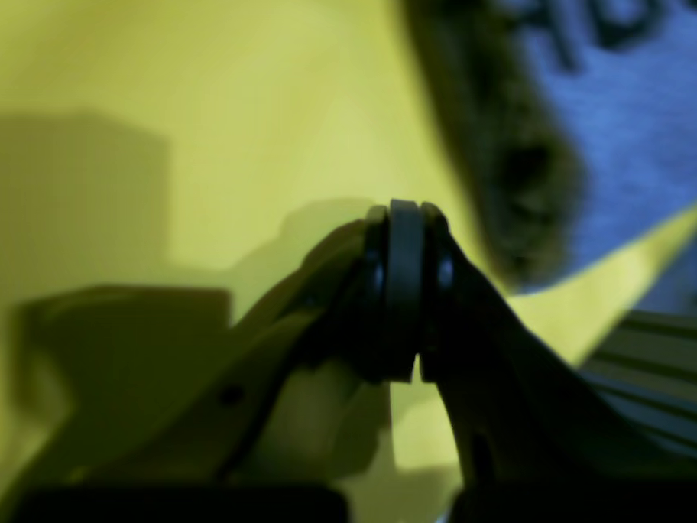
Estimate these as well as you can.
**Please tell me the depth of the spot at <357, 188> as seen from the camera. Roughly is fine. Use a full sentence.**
The camera sees the spot at <357, 188> at a depth of 13 centimetres.

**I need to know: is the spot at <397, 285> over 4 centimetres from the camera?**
Yep

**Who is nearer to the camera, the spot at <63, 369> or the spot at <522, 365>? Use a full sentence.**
In the comparison between the spot at <63, 369> and the spot at <522, 365>, the closer to the camera is the spot at <522, 365>.

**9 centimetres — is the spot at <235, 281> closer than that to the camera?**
Nope

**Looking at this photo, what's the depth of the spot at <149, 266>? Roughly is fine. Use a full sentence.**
Relative to the camera, the spot at <149, 266> sits at a depth of 11 centimetres.

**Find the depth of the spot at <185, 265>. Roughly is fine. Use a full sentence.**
The distance from the camera to the spot at <185, 265> is 11 centimetres.

